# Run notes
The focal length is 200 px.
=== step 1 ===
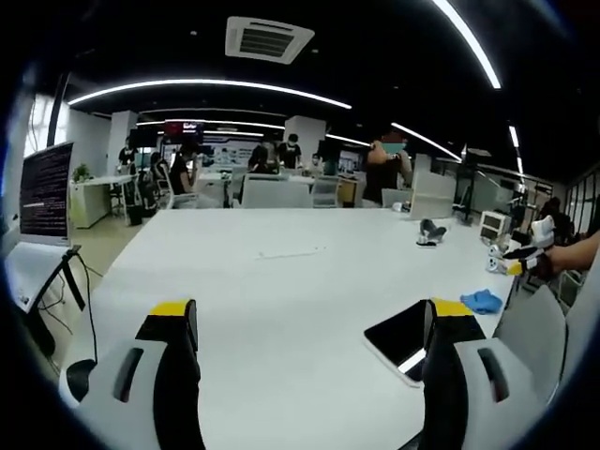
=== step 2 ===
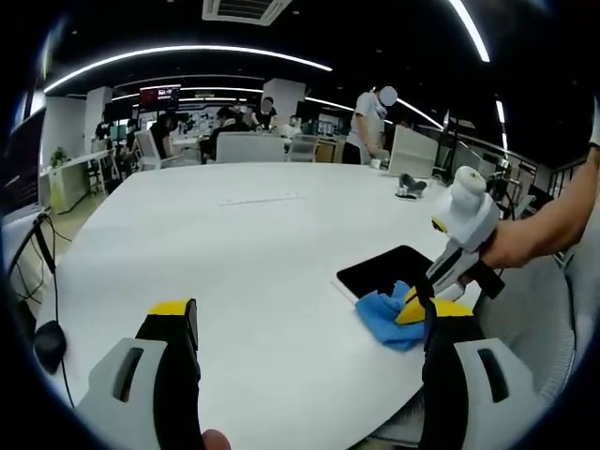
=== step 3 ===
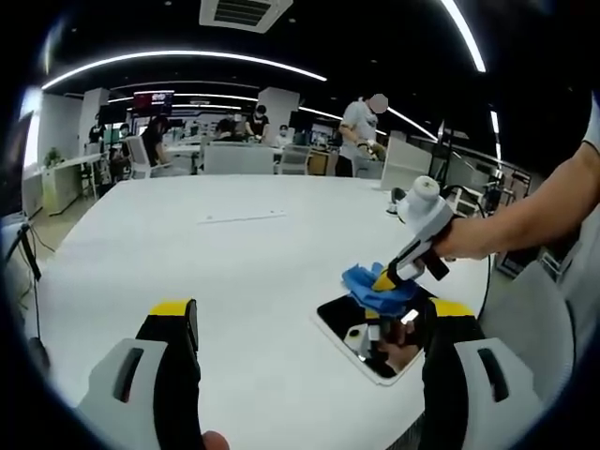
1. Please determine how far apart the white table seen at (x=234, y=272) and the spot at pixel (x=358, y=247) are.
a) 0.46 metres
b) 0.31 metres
b
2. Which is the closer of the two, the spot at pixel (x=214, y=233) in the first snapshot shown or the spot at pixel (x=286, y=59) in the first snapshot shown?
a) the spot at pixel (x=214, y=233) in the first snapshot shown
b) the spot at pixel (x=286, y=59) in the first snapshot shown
a
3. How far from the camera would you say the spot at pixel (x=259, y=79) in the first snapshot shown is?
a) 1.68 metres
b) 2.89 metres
b
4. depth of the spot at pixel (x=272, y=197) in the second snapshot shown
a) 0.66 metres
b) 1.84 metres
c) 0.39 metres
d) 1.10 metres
a
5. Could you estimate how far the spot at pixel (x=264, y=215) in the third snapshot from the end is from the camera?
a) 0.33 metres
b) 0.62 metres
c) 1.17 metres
c
